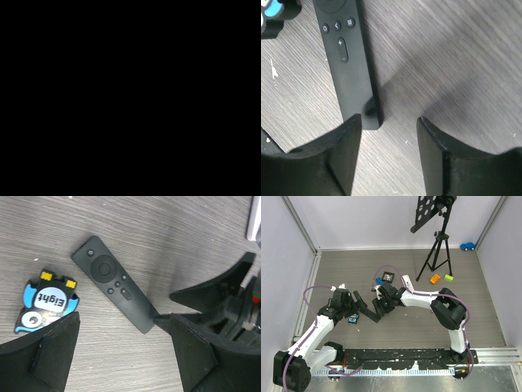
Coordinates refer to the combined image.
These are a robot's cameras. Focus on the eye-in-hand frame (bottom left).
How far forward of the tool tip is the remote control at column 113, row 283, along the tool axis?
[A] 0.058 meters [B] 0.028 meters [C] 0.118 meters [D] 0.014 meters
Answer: A
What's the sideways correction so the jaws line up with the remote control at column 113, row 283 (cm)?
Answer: left 1.2 centimeters
